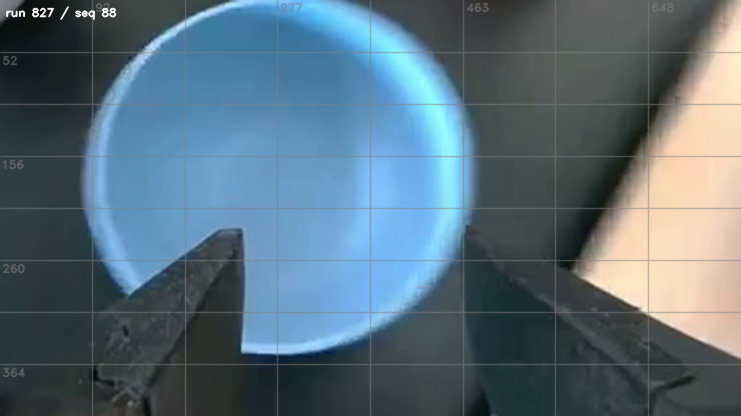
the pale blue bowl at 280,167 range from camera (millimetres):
322
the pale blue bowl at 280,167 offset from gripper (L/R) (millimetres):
18 left
